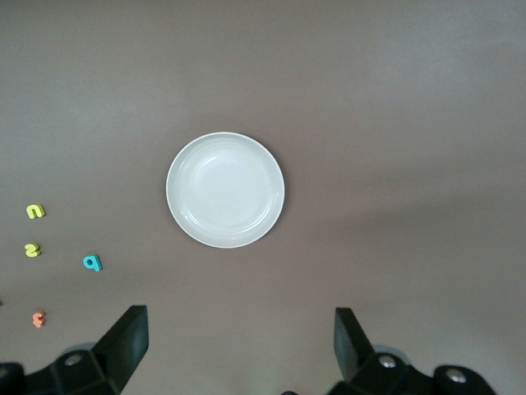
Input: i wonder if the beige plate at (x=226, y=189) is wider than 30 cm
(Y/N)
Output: N.
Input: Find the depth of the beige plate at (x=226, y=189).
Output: 21.8 in.
